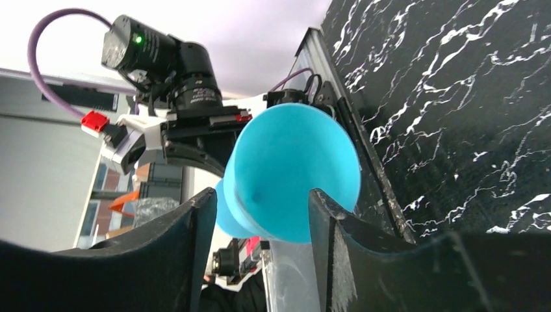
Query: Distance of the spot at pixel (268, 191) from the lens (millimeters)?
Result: 163 millimetres
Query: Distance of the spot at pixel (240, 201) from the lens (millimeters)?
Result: 158 millimetres
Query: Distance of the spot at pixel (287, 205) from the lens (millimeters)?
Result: 161 millimetres
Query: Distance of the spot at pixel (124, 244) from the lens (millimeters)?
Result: 72 millimetres
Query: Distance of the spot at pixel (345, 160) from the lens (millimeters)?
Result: 171 millimetres
